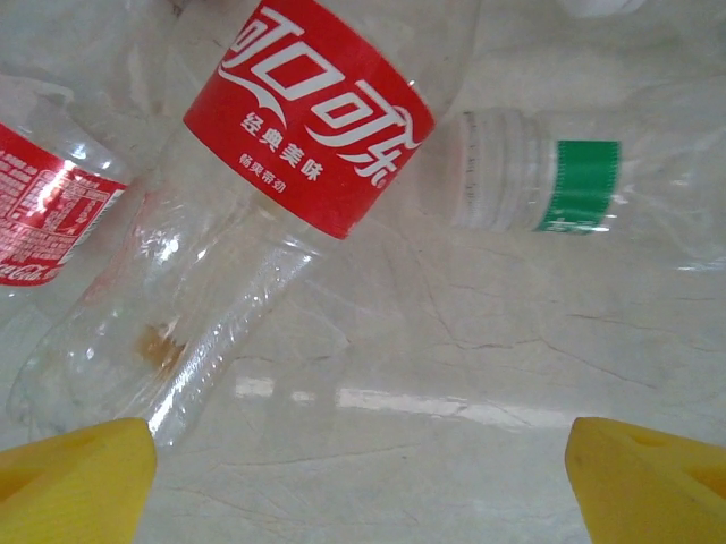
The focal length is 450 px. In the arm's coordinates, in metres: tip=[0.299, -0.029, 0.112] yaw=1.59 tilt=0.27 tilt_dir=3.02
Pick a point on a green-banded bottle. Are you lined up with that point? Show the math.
Green-banded bottle: pixel (566, 184)
Going straight down, the gripper lands at: (349, 315)
Error right in the image ~ 0.064 m
Error up in the image ~ 0.053 m
Image right, in the arm's axes = (cos(yaw), sin(yaw)) = (cos(1.59), sin(1.59)) = (-0.019, 1.000)
Image up, in the arm's axes = (-sin(yaw), cos(yaw)) = (-1.000, -0.019)
Move = error right * image right + error up * image up = 0.064 * (-0.019, 1.000) + 0.053 * (-1.000, -0.019) = (-0.054, 0.063) m
Target = tip + move = (0.299, -0.029) + (-0.054, 0.063) = (0.245, 0.034) m
Distance to move = sqrt((-0.054)**2 + 0.063**2) = 0.083 m
Lined up (within 0.02 m)? 0.083 >= 0.02, so no
